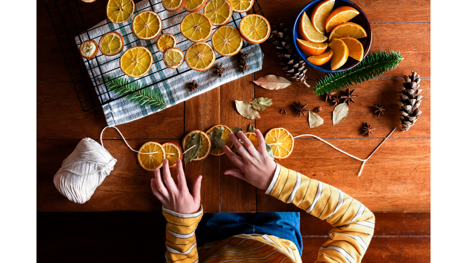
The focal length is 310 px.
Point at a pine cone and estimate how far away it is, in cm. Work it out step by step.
Position in the image: (288, 52)
Edges: (275, 22), (307, 86)
Span in the image = √((307 − 275)² + (86 − 22)²) = 72 px
Actual span ≈ 14.6 cm
Distance from the camera = focal length × actual span ÷ span in the image = 310 × 14.6 ÷ 72 = 62.9 cm
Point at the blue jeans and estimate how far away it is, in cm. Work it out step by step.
Position in the image: (249, 226)
Edges: (197, 228), (299, 226)
Span in the image = √((299 − 197)² + (228 − 226)²) = 102 px
Actual span ≈ 24.6 cm
Distance from the camera = focal length × actual span ÷ span in the image = 310 × 24.6 ÷ 102 = 74.8 cm
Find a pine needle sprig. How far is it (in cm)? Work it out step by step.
Position in the image: (359, 72)
Edges: (314, 91), (401, 55)
Span in the image = √((401 − 314)² + (91 − 55)²) = 94 px
Actual span ≈ 19.1 cm
Distance from the camera = focal length × actual span ÷ span in the image = 310 × 19.1 ÷ 94 = 63.0 cm
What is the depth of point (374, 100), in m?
0.674
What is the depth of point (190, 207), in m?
0.626
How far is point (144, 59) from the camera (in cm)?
61.5
